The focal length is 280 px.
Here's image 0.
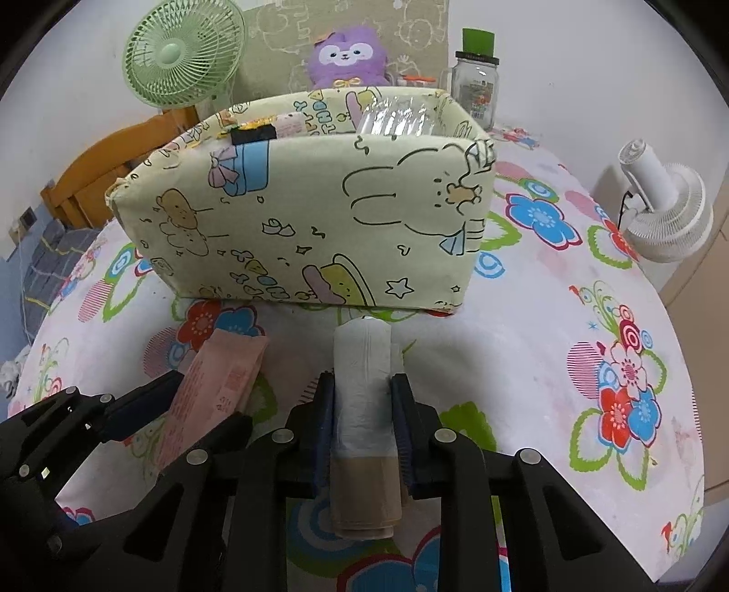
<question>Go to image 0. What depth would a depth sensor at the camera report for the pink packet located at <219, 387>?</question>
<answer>About 4.7 in.</answer>
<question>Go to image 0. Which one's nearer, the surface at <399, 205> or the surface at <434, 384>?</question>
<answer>The surface at <399, 205>.</answer>
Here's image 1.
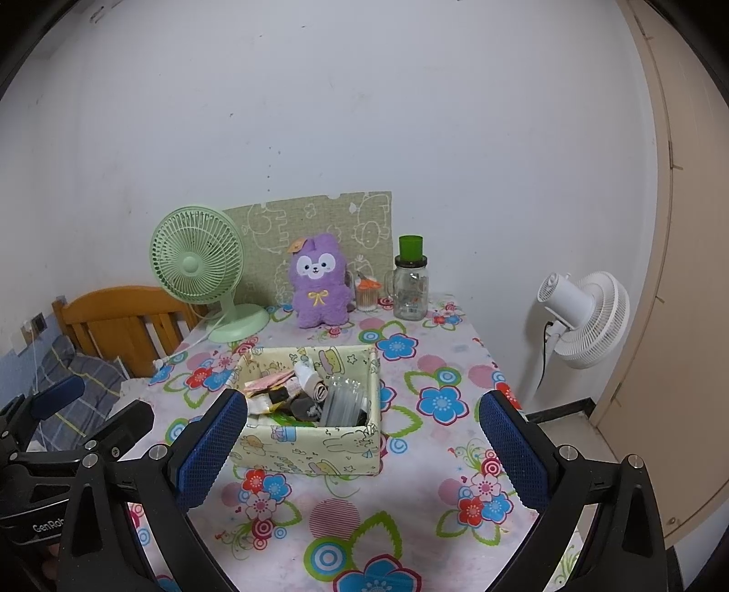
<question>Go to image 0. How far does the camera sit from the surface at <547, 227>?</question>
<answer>About 8.0 in.</answer>
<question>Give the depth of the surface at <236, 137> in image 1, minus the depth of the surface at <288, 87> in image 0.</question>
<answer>4.9 in.</answer>
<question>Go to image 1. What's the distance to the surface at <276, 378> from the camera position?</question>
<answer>About 13.7 in.</answer>
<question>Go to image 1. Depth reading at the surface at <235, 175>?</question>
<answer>About 23.7 in.</answer>
